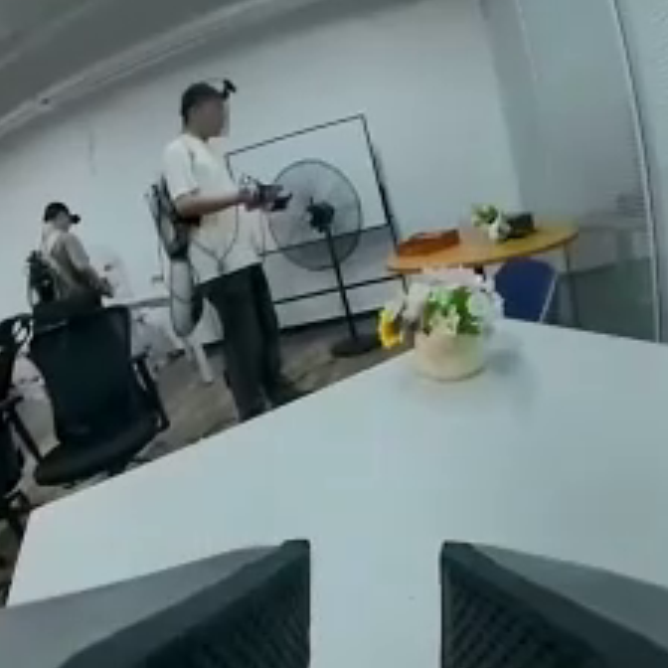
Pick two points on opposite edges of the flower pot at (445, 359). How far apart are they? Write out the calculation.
Physical size ≈ 12.6 cm
Opposite edges: (410, 357), (484, 357)
Size in pixels = 484 − 410 = 74 px
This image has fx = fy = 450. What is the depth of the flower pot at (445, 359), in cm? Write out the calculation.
Distance = focal length × physical size / size in pixels = 450 × 12.6 / 74 = 76.6 cm
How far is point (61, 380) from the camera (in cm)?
193.5
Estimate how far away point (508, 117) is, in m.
3.359
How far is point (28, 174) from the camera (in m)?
4.311
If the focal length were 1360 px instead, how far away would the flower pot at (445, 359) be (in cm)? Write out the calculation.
Distance = focal length × physical size / size in pixels = 1360 × 12.6 / 74 = 231.6 cm
